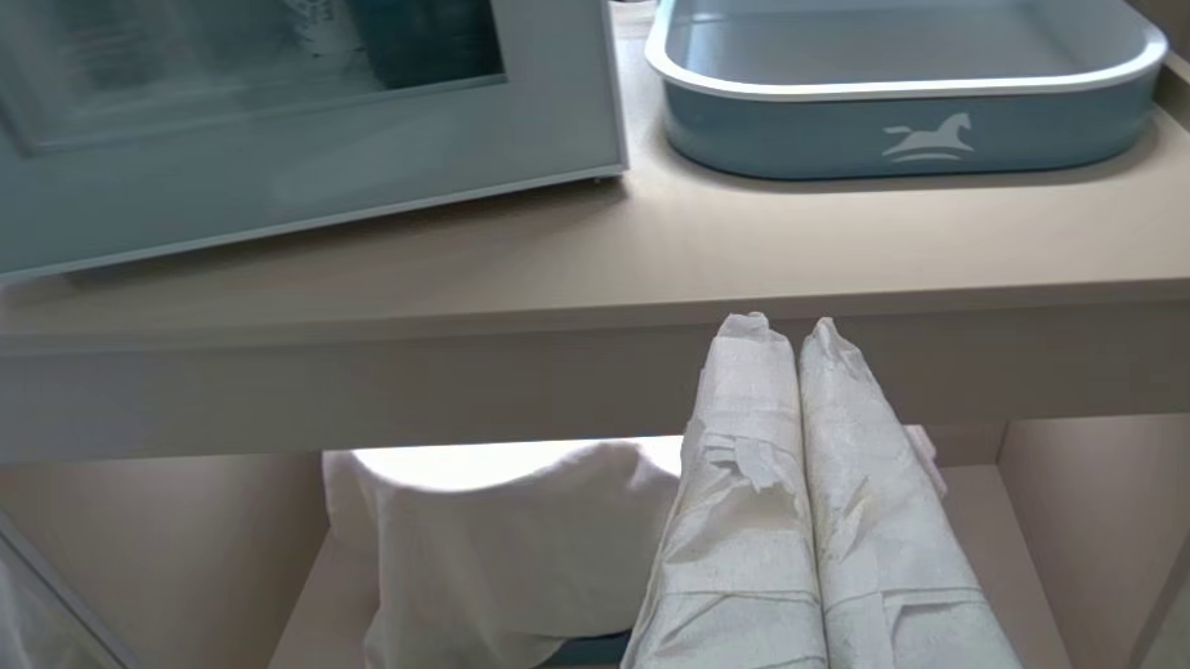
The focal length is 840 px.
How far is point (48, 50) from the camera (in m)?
0.450
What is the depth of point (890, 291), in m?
0.436
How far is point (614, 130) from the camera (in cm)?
50.6
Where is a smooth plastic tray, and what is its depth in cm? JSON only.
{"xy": [943, 61], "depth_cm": 68.1}
